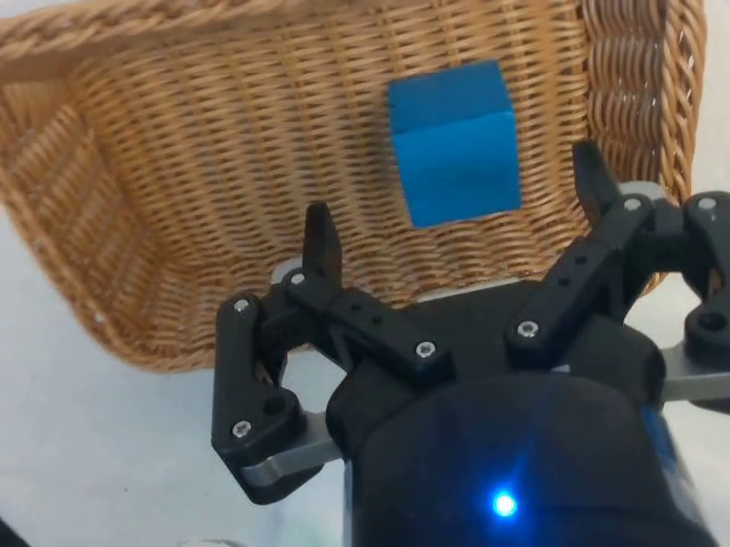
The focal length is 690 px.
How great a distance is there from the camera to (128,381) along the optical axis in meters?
0.48

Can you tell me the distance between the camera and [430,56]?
31.8 centimetres

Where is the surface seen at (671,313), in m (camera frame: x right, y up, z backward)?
(0.193, -0.018, -0.443)

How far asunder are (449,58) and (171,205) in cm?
16.2

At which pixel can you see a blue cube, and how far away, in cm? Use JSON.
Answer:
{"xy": [453, 141], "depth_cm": 28.6}

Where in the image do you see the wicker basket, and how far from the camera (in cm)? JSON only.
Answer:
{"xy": [159, 170], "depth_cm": 35.4}

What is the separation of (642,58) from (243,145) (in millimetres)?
185

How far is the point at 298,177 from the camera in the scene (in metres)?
0.36

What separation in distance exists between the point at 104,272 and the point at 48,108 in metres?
0.08

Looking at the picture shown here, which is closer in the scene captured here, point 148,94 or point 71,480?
point 148,94

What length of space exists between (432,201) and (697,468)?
39.1cm

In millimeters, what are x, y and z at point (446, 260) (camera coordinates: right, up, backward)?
(44, 14, -378)

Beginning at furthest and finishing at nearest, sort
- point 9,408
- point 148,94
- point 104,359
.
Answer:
point 9,408 → point 104,359 → point 148,94

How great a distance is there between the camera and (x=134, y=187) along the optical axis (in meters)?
0.36

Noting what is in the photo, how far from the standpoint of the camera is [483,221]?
38.0 centimetres

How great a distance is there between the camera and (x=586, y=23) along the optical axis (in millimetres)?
308

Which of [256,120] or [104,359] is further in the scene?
[104,359]

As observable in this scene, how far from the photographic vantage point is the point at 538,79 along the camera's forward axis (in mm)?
324

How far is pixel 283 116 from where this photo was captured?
1.100 ft
